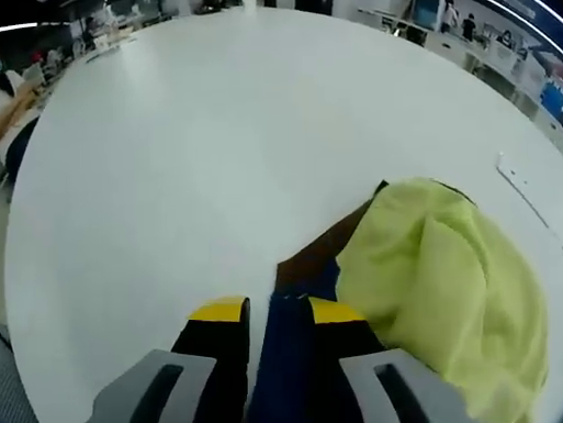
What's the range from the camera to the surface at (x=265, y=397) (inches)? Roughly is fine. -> 4
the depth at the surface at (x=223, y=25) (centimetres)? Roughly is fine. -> 61
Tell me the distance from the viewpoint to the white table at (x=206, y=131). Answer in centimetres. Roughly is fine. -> 22
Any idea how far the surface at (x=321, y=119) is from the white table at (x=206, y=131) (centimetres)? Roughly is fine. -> 12
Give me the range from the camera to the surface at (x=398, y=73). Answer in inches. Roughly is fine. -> 14
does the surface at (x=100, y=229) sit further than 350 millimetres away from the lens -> no
